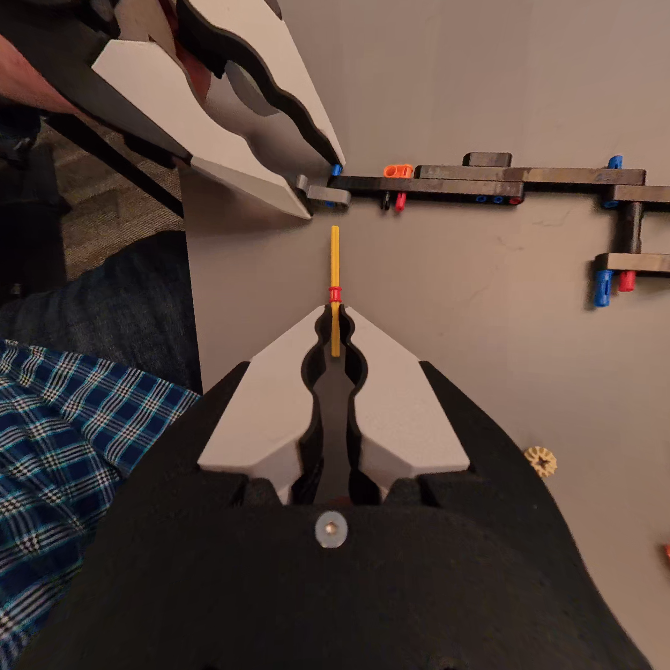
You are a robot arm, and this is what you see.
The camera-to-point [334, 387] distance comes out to 154 millimeters.
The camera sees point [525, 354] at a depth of 135 millimeters.
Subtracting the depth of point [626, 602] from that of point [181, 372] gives 87 millimeters.
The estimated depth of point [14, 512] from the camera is 124 millimeters.
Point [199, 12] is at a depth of 115 millimeters.
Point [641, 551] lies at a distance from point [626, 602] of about 21 millimeters.
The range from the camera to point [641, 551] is 116 millimeters.
